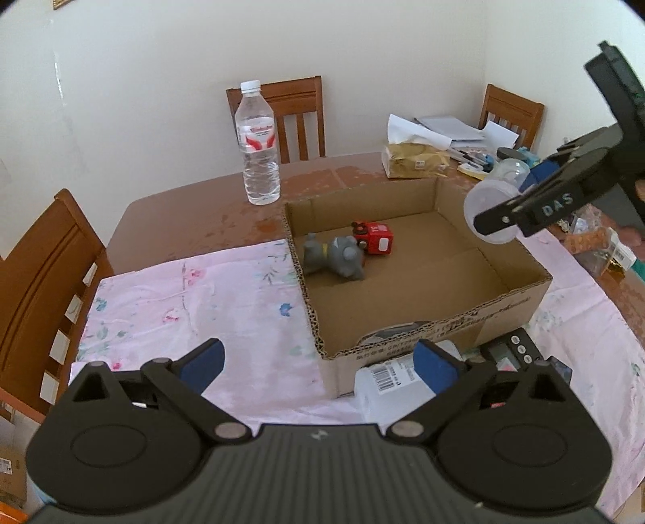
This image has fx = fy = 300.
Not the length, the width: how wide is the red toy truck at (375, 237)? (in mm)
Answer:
About 47 mm.
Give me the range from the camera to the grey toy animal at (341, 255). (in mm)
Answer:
About 334 mm.
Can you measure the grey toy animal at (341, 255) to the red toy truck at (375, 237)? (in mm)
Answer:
About 60 mm.
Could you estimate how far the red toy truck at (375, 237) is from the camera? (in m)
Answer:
About 0.367 m.
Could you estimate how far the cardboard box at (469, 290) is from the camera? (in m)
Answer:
About 0.328 m.
